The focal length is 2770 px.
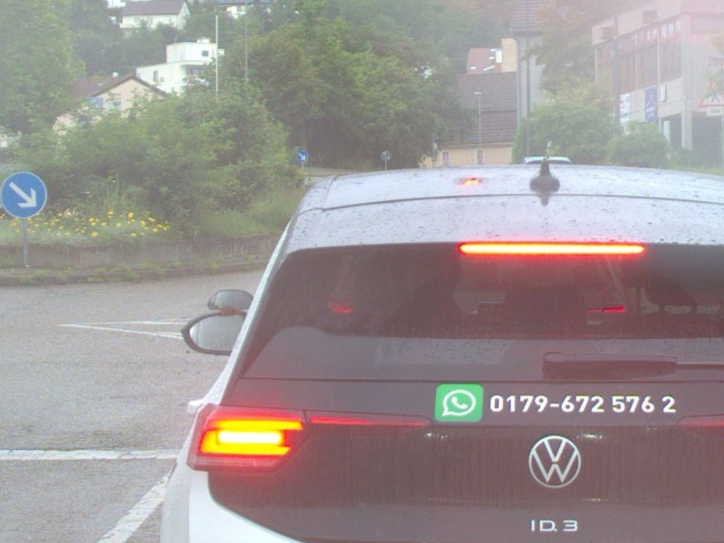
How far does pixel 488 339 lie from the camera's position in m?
5.78

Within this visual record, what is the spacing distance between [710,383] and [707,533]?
313mm

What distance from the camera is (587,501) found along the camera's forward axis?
574 centimetres

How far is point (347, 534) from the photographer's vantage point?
18.9 ft

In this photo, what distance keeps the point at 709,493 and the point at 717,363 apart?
0.95 ft

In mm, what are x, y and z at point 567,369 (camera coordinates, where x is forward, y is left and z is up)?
(5794, -432, -206)

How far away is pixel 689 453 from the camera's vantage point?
579cm

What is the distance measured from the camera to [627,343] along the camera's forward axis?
5.80 metres

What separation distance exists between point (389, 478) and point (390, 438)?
87mm

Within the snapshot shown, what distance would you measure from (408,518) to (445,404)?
0.82 ft

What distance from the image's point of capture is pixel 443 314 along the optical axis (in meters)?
5.83

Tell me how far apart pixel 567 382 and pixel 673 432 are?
25 centimetres

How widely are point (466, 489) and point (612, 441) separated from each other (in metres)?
0.32

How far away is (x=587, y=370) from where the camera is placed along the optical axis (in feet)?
19.0

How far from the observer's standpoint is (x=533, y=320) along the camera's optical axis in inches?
229

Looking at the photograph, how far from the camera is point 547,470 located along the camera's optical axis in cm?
574

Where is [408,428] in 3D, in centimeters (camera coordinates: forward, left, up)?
(577, -10, -33)

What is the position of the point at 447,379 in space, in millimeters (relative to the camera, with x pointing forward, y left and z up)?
(5786, -178, -224)
